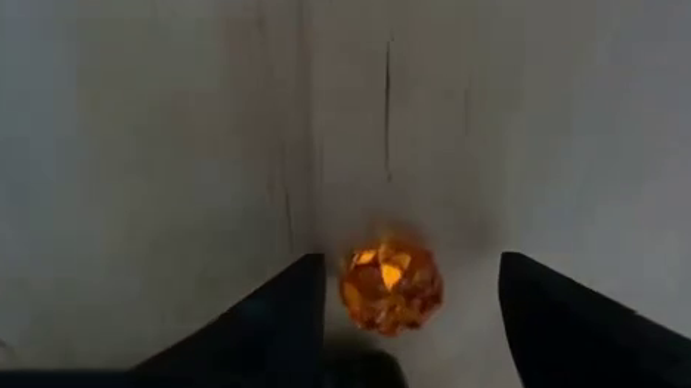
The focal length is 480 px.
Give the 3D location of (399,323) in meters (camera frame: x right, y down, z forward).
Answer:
(0.012, 0.029, 0.106)

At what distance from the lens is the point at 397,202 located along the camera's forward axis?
101mm

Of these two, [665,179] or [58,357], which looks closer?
[665,179]

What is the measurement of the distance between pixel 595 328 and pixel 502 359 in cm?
6.8

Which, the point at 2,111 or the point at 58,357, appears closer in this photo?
the point at 2,111

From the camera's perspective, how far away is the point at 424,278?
10.3 cm

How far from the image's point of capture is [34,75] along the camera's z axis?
84mm

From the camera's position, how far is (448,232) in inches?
4.15

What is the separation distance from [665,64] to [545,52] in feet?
0.077

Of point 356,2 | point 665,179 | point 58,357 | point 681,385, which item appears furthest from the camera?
point 58,357

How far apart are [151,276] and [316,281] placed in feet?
0.136

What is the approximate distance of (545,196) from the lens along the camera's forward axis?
0.101m

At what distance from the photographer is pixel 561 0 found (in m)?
0.079

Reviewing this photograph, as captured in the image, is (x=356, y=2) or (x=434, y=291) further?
(x=434, y=291)

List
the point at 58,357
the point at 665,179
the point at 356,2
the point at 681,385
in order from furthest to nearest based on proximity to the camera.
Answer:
the point at 58,357 > the point at 665,179 > the point at 356,2 > the point at 681,385

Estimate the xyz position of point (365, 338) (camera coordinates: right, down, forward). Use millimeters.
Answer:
(5, 36, 121)

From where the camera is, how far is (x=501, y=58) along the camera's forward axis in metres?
0.084

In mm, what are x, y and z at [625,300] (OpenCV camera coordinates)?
(72, 27, 119)

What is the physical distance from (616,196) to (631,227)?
0.036ft

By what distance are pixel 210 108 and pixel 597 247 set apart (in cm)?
9.0

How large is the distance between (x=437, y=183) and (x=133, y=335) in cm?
8.3

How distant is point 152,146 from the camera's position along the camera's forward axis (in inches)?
3.64

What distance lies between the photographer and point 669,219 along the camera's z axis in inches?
4.17
